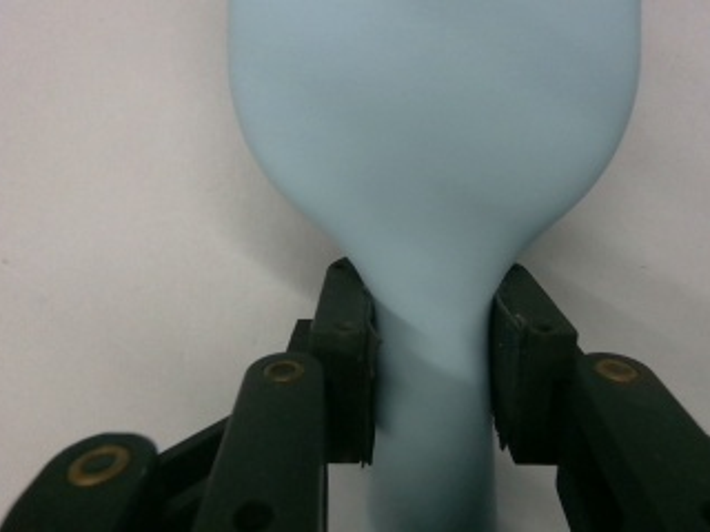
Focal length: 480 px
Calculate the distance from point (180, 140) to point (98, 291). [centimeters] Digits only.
4.0
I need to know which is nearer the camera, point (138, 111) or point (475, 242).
point (475, 242)
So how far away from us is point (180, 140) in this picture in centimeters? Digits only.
11.6
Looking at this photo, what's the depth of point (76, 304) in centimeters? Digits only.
11.5
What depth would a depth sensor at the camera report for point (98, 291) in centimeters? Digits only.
11.5
